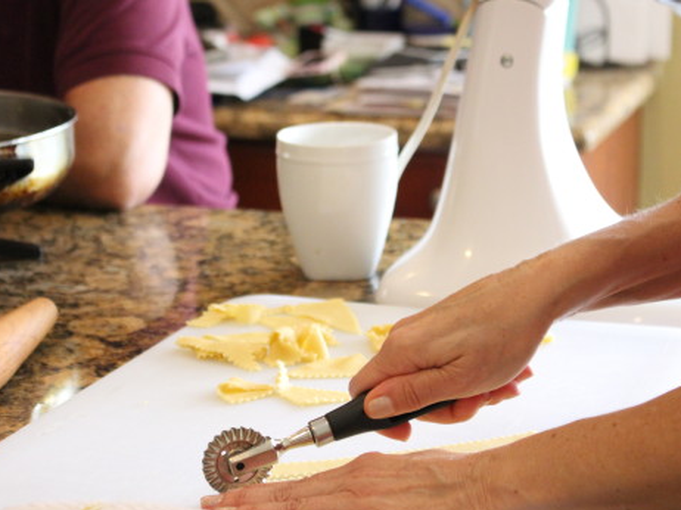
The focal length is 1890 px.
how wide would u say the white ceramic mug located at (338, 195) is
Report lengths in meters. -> 0.09
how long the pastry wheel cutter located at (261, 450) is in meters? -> 0.14
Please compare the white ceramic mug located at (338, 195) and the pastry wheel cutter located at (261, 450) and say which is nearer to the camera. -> pastry wheel cutter
